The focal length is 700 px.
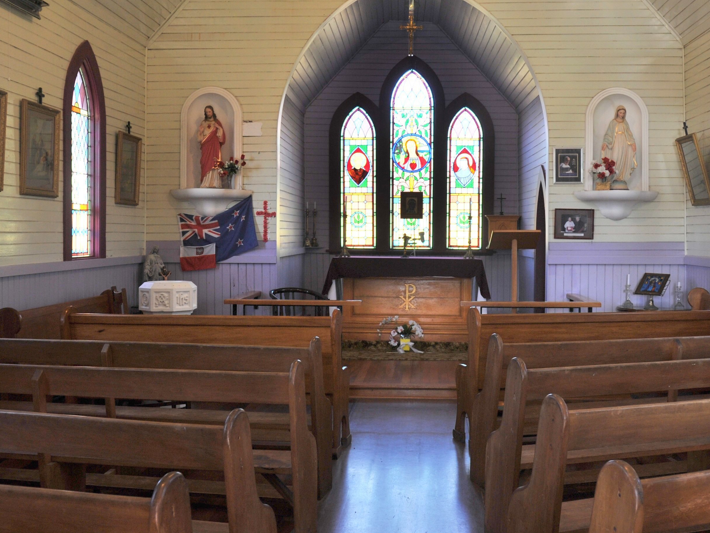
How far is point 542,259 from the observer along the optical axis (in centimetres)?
869

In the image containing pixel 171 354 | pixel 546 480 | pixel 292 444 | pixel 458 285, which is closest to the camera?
pixel 546 480

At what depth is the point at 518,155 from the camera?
1108cm

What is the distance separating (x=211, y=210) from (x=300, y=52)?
6.79ft

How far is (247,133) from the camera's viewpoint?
26.4 feet

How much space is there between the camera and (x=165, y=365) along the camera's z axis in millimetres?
3642

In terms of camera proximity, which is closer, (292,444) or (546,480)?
(546,480)

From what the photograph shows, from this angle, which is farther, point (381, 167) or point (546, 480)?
point (381, 167)

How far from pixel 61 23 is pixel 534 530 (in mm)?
5883

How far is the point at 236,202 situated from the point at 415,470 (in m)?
4.49

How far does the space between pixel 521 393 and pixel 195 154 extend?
616 centimetres

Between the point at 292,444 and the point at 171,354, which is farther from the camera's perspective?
the point at 171,354

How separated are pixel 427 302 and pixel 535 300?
143cm

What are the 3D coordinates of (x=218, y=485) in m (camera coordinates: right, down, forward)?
(-0.58, 0.93, 3.10)

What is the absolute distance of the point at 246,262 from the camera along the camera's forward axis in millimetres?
8046

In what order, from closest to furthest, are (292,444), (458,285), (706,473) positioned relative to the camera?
(706,473) < (292,444) < (458,285)

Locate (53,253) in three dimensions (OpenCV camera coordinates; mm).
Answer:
(-2583, -120, 6228)

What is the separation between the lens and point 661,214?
25.0 ft

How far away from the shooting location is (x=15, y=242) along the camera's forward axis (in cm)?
561

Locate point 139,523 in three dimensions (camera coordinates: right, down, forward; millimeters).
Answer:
(-440, 526, 1513)

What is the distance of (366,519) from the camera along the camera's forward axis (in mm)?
3613

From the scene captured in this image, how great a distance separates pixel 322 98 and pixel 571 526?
376 inches

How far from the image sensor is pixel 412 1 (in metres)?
9.27
